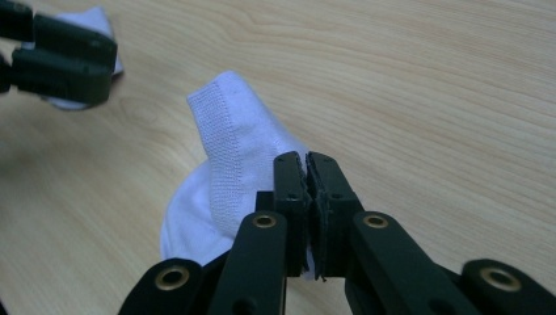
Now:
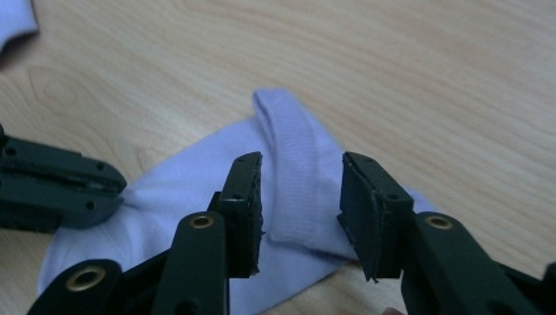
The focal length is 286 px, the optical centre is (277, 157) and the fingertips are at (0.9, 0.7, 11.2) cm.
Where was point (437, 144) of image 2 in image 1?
[453, 121]
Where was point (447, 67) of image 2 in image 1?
[456, 59]
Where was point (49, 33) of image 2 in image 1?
[130, 72]
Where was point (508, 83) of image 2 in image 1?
[513, 66]
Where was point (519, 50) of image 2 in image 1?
[522, 37]
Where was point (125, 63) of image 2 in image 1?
[190, 87]
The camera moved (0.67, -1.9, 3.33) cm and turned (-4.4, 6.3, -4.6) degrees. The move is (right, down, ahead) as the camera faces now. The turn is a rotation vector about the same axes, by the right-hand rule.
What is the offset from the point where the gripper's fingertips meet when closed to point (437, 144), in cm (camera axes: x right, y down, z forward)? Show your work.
In image 1: (453, 121)
Lens distortion: small
Corrected for the turn = (453, 121) rotated by (4.4, -6.3, 4.6) degrees = (417, 114)
Parallax in y = 114 - 144 = -30 px
Pixels from centre = 114 - 157 = -43 px
Depth = (focal length × move down - pixels from centre × move ahead) / parallax = (286 × (-1.9) - (-43) × 3.33) / (-30) = (-543.4 - (-143.19)) / (-30) = -400.21 / (-30) = 13.3 cm
Right of the camera = (x - centre x) × depth / focal length = (437 - 277) × 13.3 / 286 = 7.4 cm
Down from the camera = (y - centre y) × depth / focal length = (144 - 157) × 13.3 / 286 = -0.6 cm
Offset = (right, down, depth) - fingertips = (7.4, -0.6, 13.3) - (0.9, 0.7, 11.2) = (6.5, -1.3, 2.1) cm
Would closing now pinch that exact spot? no
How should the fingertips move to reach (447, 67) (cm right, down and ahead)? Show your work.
In image 1: (456, 59)
Lens distortion: small
Corrected for the turn = (456, 59) rotated by (4.4, -6.3, 4.6) degrees = (427, 54)
Parallax in x = 427 - 447 = -20 px
Pixels from centre = 427 - 277 = 150 px
Depth = (focal length × move right - pixels from centre × move ahead) / parallax = (286 × 0.67 - 150 × 3.33) / (-20) = (191.62 - 499.5) / (-20) = -307.88 / (-20) = 15.4 cm
Right of the camera ≈ 9.3 cm
Down from the camera ≈ -4.9 cm
Offset = (right, down, depth) - fingertips = (9.3, -4.9, 15.4) - (0.9, 0.7, 11.2) = (8.4, -5.6, 4.2) cm
Would closing now pinch that exact spot? no
